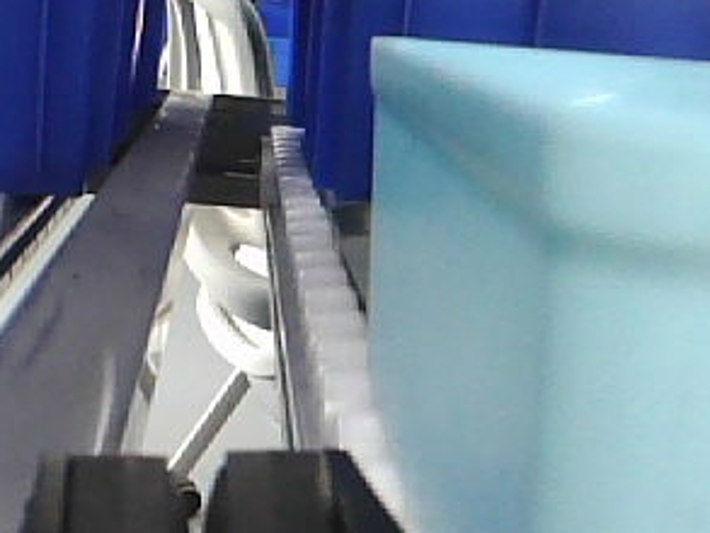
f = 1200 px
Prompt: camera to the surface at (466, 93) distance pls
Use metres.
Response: The surface at (466, 93) sits about 0.249 metres away.

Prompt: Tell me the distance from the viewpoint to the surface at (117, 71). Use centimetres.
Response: The camera is 62.6 centimetres from the surface at (117, 71).

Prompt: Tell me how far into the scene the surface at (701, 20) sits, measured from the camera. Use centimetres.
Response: The depth is 60.3 centimetres.

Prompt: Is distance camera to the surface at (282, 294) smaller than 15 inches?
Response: no

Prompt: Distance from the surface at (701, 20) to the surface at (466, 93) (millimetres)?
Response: Just about 390 millimetres.

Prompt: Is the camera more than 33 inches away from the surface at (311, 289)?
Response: no

